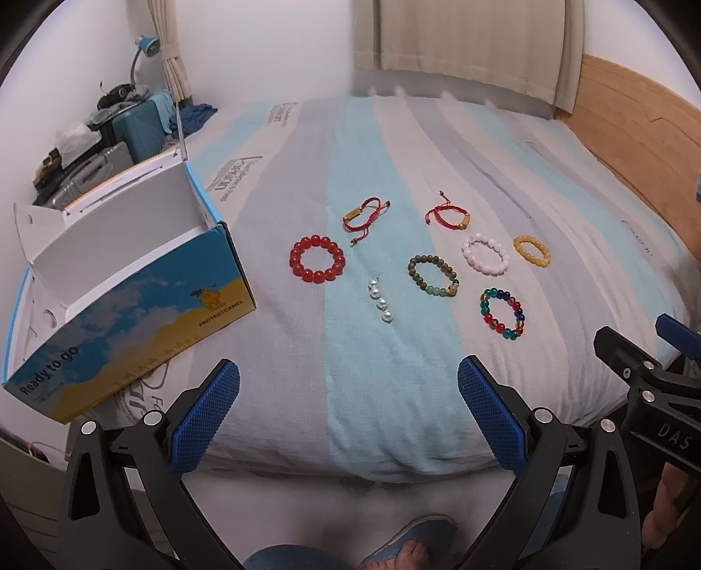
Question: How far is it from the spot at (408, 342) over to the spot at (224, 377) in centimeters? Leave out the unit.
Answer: 20.2

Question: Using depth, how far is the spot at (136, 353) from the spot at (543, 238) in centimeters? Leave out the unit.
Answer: 59.2

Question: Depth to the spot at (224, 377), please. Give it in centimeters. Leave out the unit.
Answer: 9.3

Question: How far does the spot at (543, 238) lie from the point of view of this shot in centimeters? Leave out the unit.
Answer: 36.7

